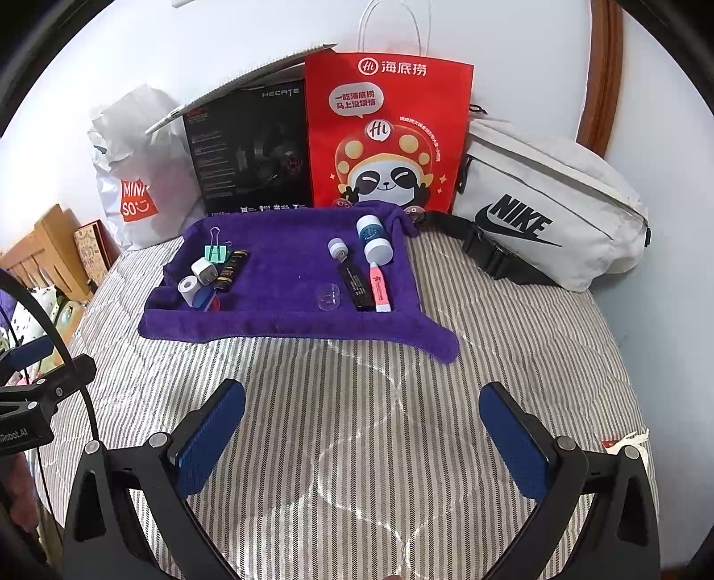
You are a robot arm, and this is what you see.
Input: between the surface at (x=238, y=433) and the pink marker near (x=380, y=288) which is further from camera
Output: The pink marker near (x=380, y=288) is further.
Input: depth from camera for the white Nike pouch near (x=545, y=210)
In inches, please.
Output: I'd say 12.0 inches.
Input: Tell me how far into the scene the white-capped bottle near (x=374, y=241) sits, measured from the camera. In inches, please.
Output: About 13.5 inches.
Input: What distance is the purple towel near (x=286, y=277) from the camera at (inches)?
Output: 13.7 inches from the camera.
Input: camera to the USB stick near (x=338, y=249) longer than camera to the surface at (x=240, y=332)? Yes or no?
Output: Yes.
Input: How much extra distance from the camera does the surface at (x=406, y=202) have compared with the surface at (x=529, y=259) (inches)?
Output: The surface at (x=406, y=202) is farther by 2.4 inches.
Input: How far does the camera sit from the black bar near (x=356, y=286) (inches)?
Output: Roughly 12.7 inches.
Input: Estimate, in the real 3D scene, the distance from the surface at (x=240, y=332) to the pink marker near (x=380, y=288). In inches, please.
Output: I get 6.6 inches.
